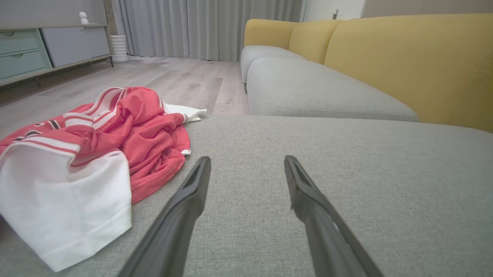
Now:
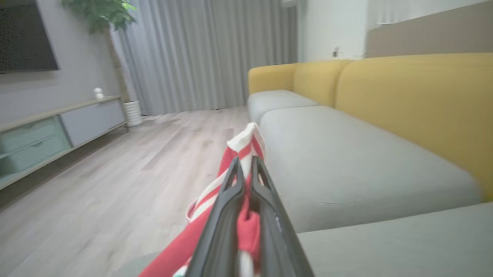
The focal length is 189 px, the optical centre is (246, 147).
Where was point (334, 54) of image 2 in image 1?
[333, 17]
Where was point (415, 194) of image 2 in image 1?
[364, 113]
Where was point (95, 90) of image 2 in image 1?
[80, 14]
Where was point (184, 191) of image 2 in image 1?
hidden
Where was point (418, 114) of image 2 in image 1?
[389, 66]
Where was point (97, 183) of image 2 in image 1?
[79, 103]
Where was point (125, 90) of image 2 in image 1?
[112, 21]
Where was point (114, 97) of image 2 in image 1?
[100, 25]
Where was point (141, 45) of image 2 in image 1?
out of view
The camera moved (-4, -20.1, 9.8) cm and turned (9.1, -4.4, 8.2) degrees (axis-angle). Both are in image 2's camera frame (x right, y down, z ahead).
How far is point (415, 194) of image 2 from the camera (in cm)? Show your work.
In image 1: (364, 113)
Lens distortion: too large to triangulate
Depth ≈ 49.7 cm
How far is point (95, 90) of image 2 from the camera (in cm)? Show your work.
In image 1: (80, 14)
Lens distortion: too large to triangulate
Depth ≈ 232.3 cm
